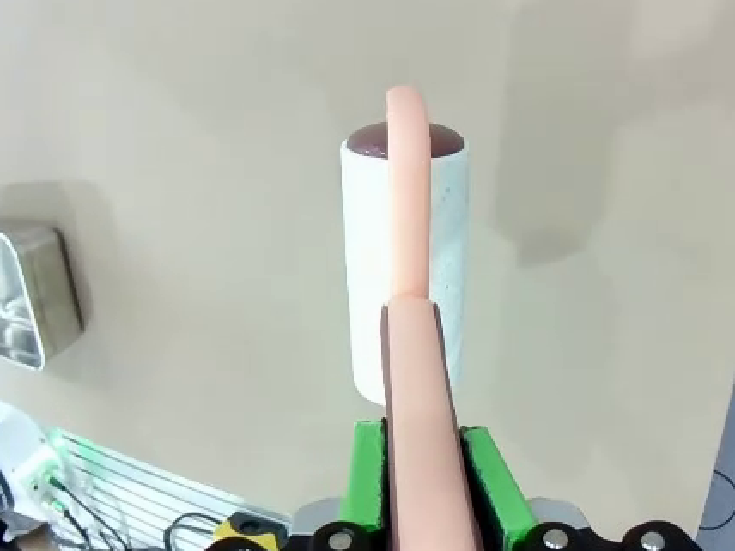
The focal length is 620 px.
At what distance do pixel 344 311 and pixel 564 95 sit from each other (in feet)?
0.615

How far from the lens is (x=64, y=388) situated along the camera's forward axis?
59.6 centimetres

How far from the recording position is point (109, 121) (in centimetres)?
43.5

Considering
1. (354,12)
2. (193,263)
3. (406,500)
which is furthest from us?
(193,263)

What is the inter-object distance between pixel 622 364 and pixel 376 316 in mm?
178

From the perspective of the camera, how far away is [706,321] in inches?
11.36

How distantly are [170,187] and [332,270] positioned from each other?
0.138m

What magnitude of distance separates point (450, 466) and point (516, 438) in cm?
25.8

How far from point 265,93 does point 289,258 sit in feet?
0.344

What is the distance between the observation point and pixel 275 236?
1.298 ft

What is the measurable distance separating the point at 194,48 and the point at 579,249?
0.882 feet

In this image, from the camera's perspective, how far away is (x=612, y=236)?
0.299 meters

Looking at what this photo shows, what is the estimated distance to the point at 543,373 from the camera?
342 mm

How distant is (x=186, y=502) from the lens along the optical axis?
0.823 meters

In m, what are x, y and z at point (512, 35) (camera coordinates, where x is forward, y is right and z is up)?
(0.288, 0.069, 0.120)

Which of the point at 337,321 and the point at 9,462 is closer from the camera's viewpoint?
the point at 337,321

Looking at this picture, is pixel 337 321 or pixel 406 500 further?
pixel 337 321

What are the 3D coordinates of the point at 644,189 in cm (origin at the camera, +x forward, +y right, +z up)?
(28.3, 13.5, 4.4)

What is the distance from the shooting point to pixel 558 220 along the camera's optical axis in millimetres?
309

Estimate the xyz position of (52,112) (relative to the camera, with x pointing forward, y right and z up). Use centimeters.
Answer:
(46.4, -26.5, 13.7)

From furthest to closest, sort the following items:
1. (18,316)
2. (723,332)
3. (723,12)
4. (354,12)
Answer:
(18,316) → (354,12) → (723,332) → (723,12)

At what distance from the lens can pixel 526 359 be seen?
1.129 ft

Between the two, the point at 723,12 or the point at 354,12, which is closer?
the point at 723,12
